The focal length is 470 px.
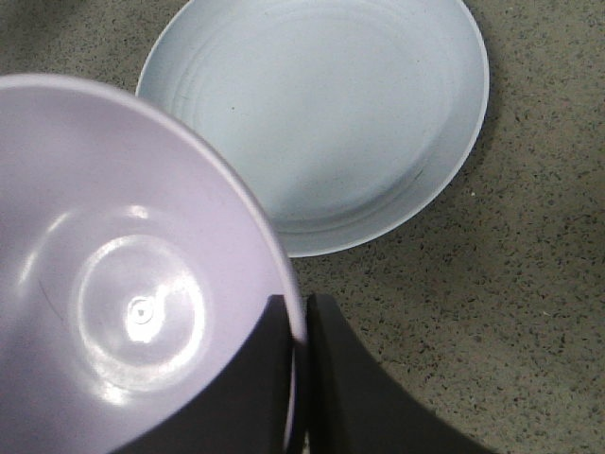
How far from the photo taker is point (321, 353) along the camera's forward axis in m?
0.09

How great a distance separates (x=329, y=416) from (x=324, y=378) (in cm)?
1.1

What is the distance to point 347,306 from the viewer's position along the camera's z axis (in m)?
0.25

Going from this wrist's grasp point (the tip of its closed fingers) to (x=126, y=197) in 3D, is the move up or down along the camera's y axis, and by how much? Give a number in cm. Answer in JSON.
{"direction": "up", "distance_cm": 3.5}

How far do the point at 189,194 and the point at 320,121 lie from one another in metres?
0.17

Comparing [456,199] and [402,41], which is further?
[402,41]

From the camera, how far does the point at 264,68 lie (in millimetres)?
316

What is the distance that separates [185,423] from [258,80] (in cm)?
27.7

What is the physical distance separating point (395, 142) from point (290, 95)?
0.256ft

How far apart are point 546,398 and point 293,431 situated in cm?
17.7

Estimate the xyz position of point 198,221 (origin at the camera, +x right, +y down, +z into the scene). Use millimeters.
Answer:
(-31, 3, 141)

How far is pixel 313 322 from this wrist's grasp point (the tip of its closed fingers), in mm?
22

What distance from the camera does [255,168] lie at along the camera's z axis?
0.952 ft

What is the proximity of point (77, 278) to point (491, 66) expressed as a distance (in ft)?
0.85

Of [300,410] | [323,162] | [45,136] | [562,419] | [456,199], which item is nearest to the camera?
[300,410]

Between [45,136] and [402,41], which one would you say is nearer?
[45,136]

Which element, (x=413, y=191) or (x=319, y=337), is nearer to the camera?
(x=319, y=337)

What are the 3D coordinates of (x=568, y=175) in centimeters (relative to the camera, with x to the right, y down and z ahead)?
(14.4, -2.1, 25.4)

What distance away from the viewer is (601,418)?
0.21m

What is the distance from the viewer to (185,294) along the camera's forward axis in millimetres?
153

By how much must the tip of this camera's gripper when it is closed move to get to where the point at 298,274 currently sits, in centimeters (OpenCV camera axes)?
(-0.3, 0.5, 14.5)

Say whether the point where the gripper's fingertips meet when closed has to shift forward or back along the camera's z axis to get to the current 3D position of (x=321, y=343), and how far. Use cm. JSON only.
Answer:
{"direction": "back", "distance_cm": 3.0}

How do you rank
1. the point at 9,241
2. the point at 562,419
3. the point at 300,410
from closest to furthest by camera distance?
the point at 300,410, the point at 9,241, the point at 562,419

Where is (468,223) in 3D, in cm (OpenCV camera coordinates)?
(9.0, 0.6, 25.6)

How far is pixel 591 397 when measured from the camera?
21.4 centimetres

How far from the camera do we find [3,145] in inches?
5.05

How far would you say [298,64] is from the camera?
1.021 feet
